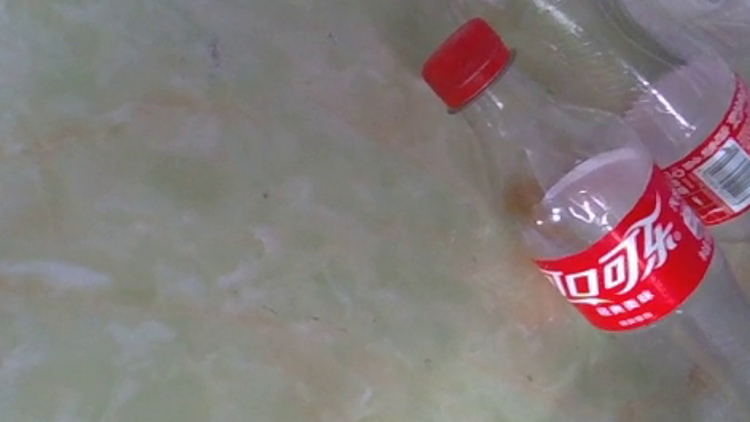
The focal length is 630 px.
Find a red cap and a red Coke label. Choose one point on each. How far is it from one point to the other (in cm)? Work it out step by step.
Red cap: pixel (470, 59), depth ≈ 21.4 cm
Red Coke label: pixel (644, 268), depth ≈ 23.2 cm
Offset in the image plane ≈ 9.7 cm
Depth offset = 23.2 - 21.4 = 1.8 cm
Distance = √(offset in the image plane² + depth offset²) = √(9.7² + 1.8²) = 9.9 cm
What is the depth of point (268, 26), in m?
0.22
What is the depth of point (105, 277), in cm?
19.3
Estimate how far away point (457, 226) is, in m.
0.26
